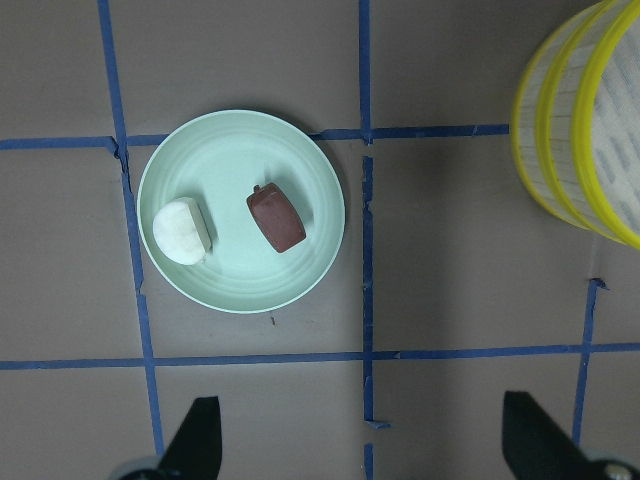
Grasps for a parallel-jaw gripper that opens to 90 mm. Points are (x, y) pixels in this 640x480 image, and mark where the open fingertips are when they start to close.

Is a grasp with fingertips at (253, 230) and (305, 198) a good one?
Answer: Yes

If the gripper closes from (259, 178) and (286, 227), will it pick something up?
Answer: No

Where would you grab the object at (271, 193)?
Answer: [[252, 225], [303, 197]]

